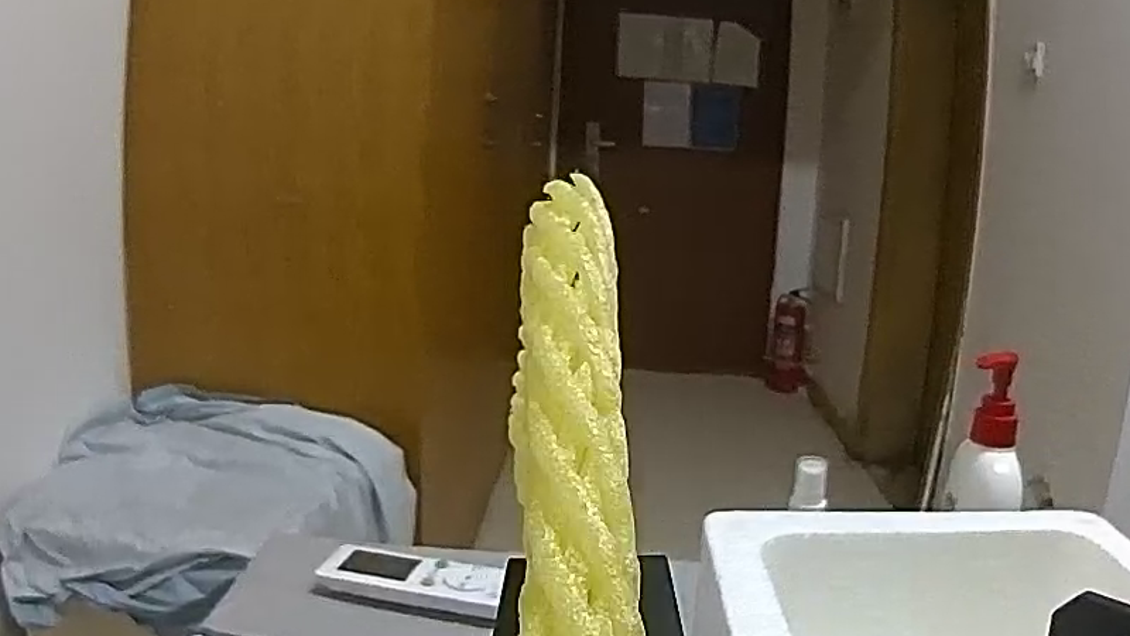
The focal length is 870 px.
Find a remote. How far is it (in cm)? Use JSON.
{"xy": [415, 577], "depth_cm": 55.8}
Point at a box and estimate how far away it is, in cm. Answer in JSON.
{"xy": [733, 591], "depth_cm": 26.9}
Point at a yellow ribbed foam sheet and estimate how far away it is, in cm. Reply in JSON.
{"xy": [574, 506], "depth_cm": 9.1}
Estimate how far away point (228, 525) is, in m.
1.142
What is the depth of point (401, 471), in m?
1.504
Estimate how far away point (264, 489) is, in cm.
125.2
